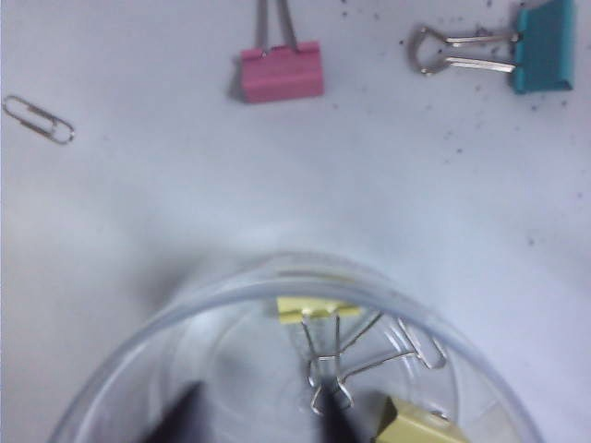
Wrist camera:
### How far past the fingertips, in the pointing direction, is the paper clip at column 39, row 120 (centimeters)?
7.7 cm

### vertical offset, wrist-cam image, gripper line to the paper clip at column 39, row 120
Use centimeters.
up 4.0 cm

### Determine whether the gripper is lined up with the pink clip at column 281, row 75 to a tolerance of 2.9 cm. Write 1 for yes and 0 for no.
0

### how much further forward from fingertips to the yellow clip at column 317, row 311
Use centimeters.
3.7 cm

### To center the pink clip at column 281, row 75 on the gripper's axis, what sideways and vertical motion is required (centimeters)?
right 0.2 cm / up 5.6 cm

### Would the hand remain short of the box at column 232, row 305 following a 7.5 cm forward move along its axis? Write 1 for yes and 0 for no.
0

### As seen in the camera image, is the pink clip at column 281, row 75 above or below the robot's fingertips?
above

